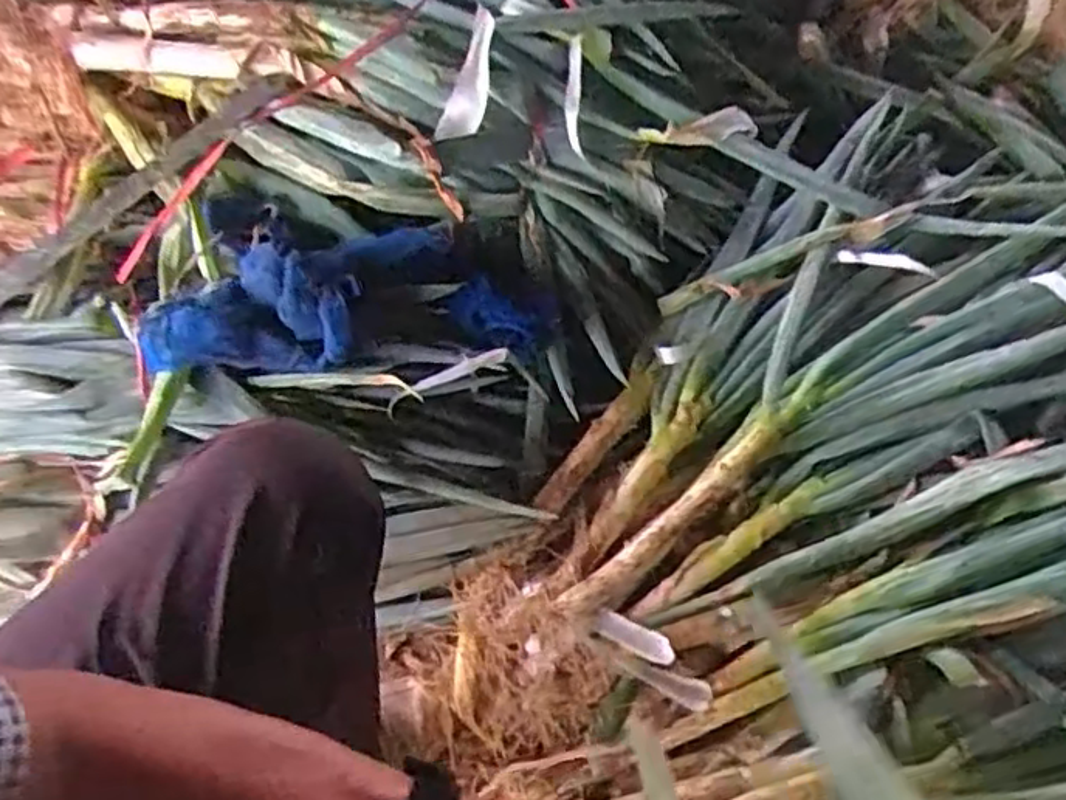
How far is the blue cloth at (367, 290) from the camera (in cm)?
85.4
